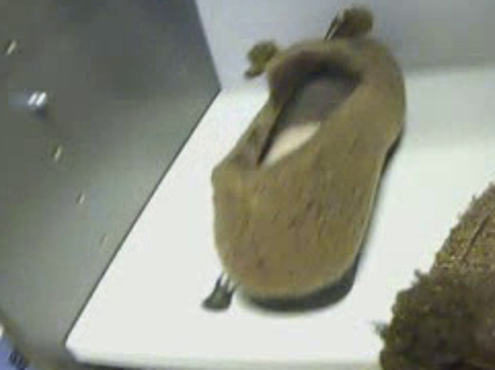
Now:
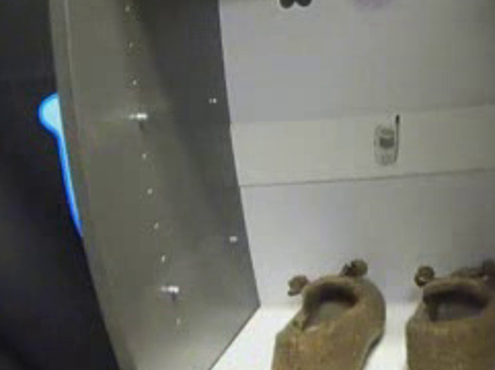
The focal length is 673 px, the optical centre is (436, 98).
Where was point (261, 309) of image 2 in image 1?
[222, 96]
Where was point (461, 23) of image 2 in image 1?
out of view
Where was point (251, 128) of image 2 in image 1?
out of view
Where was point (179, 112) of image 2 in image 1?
out of view
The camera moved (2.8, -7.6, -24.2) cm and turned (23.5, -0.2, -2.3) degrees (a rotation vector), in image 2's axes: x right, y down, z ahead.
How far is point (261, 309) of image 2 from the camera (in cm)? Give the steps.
Match in image 1: (222, 96)
Lens distortion: too large to triangulate
Depth by eye: about 70.2 cm
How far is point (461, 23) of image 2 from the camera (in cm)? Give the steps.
Match in image 1: out of view, so can't triangulate
Depth by eye: about 68.2 cm
